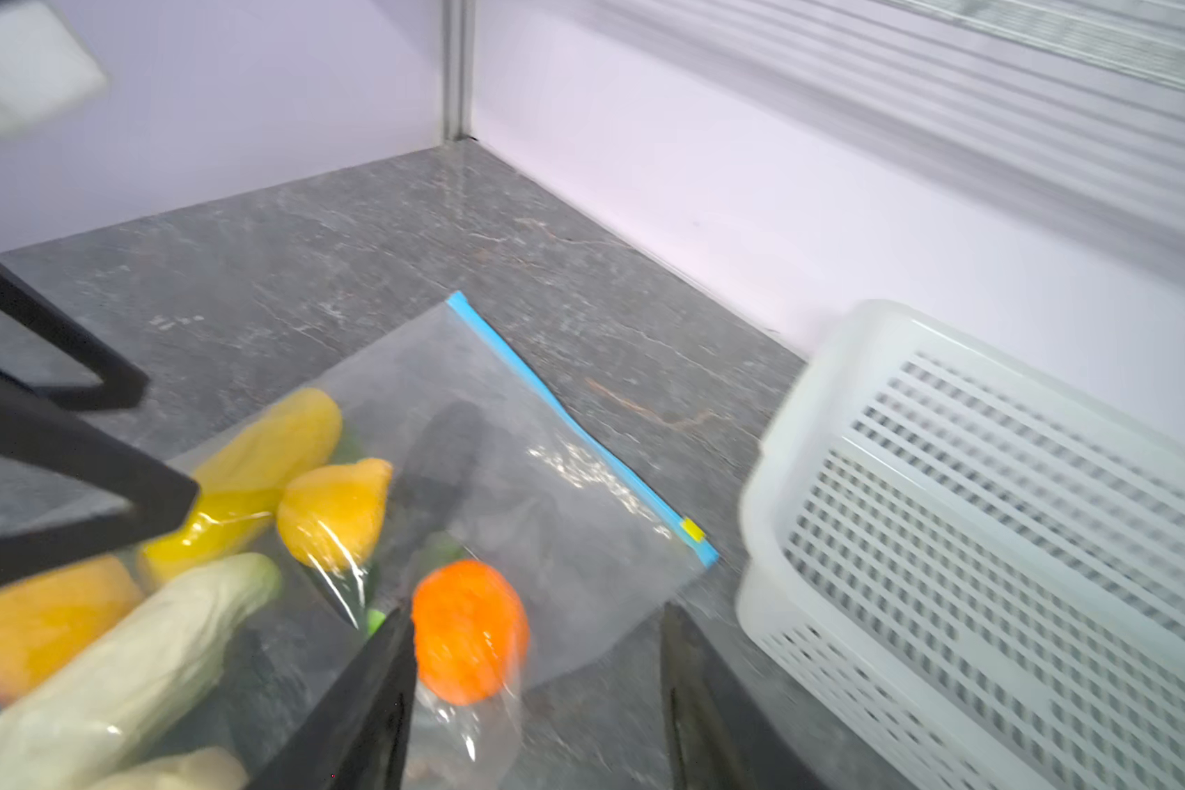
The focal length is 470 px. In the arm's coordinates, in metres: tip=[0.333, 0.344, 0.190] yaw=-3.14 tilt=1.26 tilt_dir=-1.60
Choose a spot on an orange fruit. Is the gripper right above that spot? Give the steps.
Orange fruit: at (471, 628)
Where the gripper would land: (486, 771)
Offset right in the picture ≈ -0.012 m
Offset up in the picture ≈ 0.045 m
Picture right, in the arm's axes = (cos(yaw), sin(yaw)) = (cos(-3.14), sin(-3.14)) = (-1.000, -0.002)
Picture up, in the arm's axes = (-sin(yaw), cos(yaw)) = (0.002, -1.000)
Move = offset right · picture right + offset up · picture up = -0.012 · (-1.000, -0.002) + 0.045 · (0.002, -1.000) = (0.012, -0.045) m
Goal = tip + move = (0.333, 0.344) + (0.012, -0.045) = (0.345, 0.299) m
Length of the move = √(0.012² + (-0.045)²) = 0.047 m
Lined up (within 0.02 m)? 0.047 ≥ 0.02, so no
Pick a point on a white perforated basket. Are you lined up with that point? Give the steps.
White perforated basket: at (968, 520)
Where the gripper would land: (486, 771)
Offset right in the picture ≈ 0.345 m
Offset up in the picture ≈ 0.138 m
Picture right, in the arm's axes = (cos(yaw), sin(yaw)) = (cos(-3.14), sin(-3.14)) = (-1.000, -0.002)
Picture up, in the arm's axes = (-sin(yaw), cos(yaw)) = (0.002, -1.000)
Move = offset right · picture right + offset up · picture up = 0.345 · (-1.000, -0.002) + 0.138 · (0.002, -1.000) = (-0.345, -0.139) m
Goal = tip + move = (0.333, 0.344) + (-0.345, -0.139) = (-0.012, 0.205) m
Length of the move = √((-0.345)² + (-0.139)²) = 0.372 m
Lined up (within 0.02 m)? 0.372 ≥ 0.02, so no
